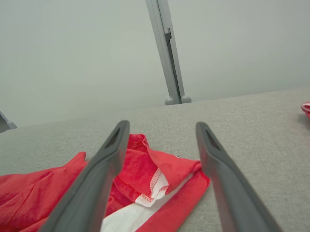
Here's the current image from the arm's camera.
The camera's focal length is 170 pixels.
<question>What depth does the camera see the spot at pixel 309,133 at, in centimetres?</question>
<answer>Roughly 22.2cm</answer>
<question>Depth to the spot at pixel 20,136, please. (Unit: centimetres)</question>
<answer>Roughly 48.9cm</answer>
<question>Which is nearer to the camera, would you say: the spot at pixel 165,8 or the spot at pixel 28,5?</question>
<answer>The spot at pixel 165,8</answer>
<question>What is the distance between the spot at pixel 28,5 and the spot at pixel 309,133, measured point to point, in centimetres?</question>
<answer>Roughly 89.6cm</answer>
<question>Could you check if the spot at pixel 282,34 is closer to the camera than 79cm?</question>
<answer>Yes</answer>
